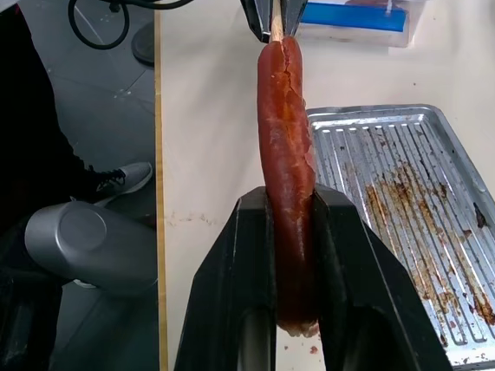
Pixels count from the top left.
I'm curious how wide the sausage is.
12 millimeters
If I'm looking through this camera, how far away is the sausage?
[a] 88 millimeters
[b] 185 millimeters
a
